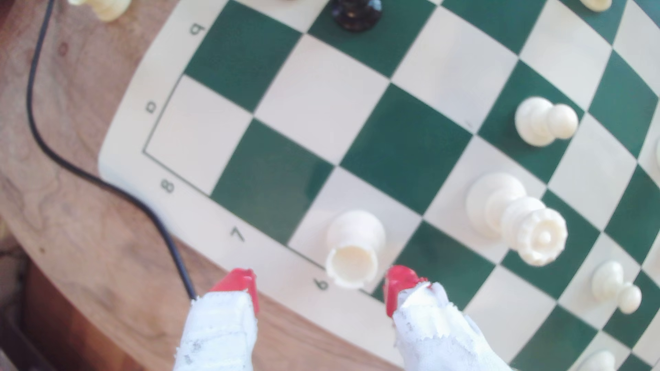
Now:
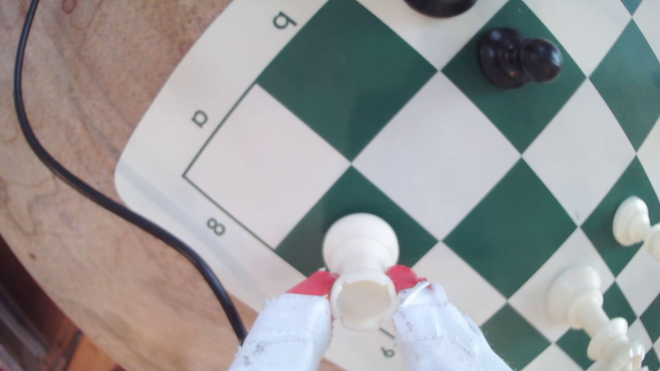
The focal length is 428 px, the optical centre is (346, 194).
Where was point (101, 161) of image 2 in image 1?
[90, 156]
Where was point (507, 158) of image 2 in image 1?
[378, 85]
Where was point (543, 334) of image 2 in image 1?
[480, 253]
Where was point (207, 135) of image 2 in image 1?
[156, 117]
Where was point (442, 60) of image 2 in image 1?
[306, 26]
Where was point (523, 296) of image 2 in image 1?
[437, 211]
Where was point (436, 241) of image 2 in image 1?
[333, 166]
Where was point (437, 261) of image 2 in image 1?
[340, 185]
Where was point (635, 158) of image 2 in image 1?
[519, 61]
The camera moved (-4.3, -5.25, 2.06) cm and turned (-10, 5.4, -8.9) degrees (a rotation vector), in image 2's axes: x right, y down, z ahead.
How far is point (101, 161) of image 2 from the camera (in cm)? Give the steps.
Match in image 1: (90, 156)
Lens distortion: too large to triangulate
Estimated depth ≈ 12.1 cm
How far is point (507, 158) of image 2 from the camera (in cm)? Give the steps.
Match in image 1: (378, 85)
Lens distortion: too large to triangulate
Estimated depth ≈ 11.9 cm
